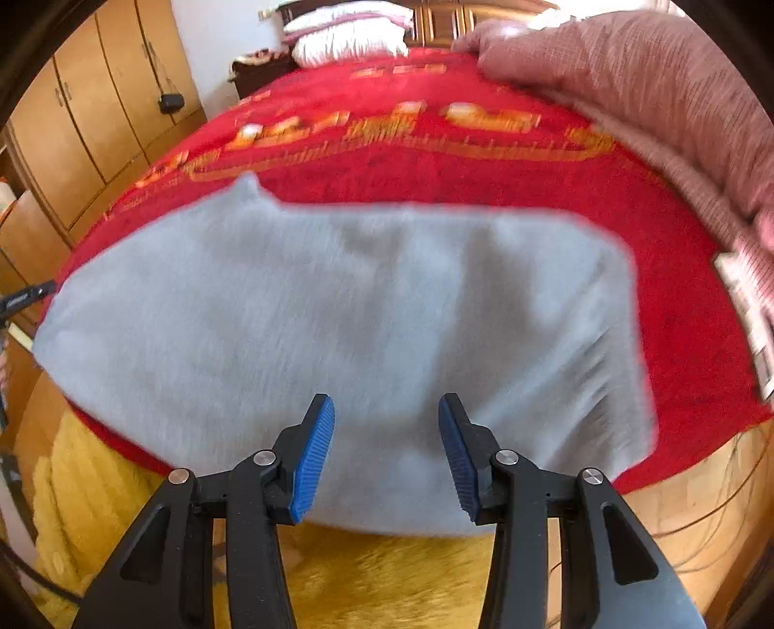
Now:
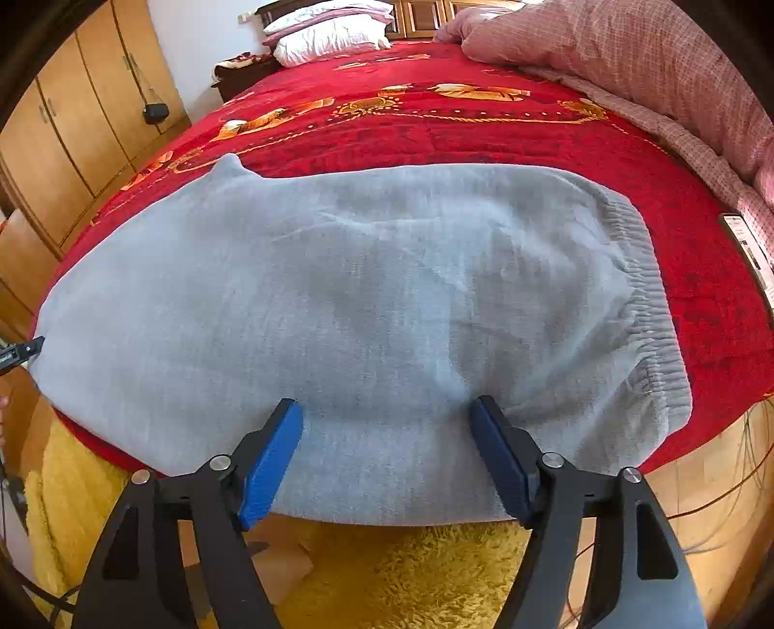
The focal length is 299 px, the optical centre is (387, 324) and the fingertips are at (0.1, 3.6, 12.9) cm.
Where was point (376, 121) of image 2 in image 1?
[388, 145]
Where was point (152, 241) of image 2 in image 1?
[172, 252]
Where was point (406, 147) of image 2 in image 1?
[414, 177]
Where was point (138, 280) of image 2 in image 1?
[159, 289]
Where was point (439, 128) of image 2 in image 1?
[447, 158]
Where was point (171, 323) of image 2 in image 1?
[192, 336]
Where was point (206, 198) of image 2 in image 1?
[225, 217]
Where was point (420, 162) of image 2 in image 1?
[425, 199]
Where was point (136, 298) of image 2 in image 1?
[157, 306]
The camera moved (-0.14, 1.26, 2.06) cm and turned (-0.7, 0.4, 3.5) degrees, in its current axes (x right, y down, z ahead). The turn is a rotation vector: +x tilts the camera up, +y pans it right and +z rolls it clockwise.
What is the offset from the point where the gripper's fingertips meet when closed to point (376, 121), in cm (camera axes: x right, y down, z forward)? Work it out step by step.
In image 1: (388, 145)
Lens distortion: too large to triangulate
Depth by eye ≈ 23.8 cm
Right of the camera ≈ -1.1 cm
Down from the camera ≈ -19.4 cm
From the fingertips = (right, down, depth) - fingertips = (-1.1, -19.4, 23.8) - (0.1, 3.6, 12.9) = (-1.2, -23.0, 10.9) cm
Would closing now pinch that exact spot? no
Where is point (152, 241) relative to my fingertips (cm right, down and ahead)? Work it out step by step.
In image 1: (172, 252)
Lens distortion: too large to triangulate
Depth by eye ≈ 18.1 cm
Right of the camera ≈ -19.3 cm
Down from the camera ≈ -6.8 cm
From the fingertips = (right, down, depth) - fingertips = (-19.3, -6.8, 18.1) - (0.1, 3.6, 12.9) = (-19.4, -10.4, 5.2) cm
Would closing now pinch that exact spot? no
